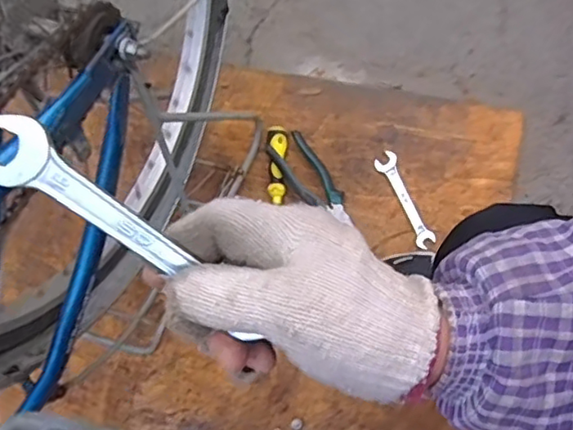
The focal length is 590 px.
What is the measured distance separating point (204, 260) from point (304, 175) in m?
0.615

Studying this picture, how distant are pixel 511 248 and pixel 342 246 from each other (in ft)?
0.290

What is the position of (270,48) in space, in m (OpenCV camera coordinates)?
(-0.020, -0.275, 0.987)

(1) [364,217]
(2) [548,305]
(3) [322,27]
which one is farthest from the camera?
(3) [322,27]

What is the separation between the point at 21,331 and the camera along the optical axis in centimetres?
61.3

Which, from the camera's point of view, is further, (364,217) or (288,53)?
(288,53)

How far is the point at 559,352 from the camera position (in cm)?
26.8

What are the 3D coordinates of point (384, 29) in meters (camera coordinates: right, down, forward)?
(0.164, -0.306, 0.950)

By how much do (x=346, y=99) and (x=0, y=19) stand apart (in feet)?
1.642

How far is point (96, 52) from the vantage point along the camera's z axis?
0.535 metres

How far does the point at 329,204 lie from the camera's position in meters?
0.877

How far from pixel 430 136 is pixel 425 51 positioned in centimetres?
15.4

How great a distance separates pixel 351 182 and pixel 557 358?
635 millimetres

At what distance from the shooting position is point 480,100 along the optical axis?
911 millimetres

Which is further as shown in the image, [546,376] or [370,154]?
[370,154]

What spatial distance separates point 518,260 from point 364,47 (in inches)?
29.00

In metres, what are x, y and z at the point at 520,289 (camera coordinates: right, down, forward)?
(0.112, 0.036, 0.266)

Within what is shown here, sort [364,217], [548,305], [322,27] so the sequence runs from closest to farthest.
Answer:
1. [548,305]
2. [364,217]
3. [322,27]

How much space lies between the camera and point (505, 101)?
89.9 cm

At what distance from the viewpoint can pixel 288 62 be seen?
0.994 meters

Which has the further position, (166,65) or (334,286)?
(166,65)

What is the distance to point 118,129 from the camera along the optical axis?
56.7 cm

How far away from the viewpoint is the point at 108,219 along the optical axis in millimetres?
290
